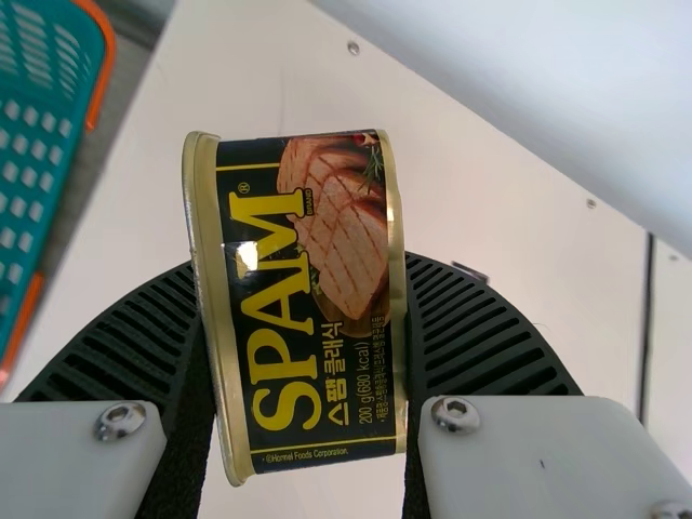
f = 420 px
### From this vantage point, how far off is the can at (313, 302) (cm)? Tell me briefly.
Measured from the camera, the can at (313, 302) is 9.5 cm away.

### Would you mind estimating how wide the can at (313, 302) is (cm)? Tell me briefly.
The real-world width of the can at (313, 302) is close to 4.7 cm.

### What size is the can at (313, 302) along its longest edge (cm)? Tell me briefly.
Lengthwise, the can at (313, 302) comes in at around 7.8 cm.

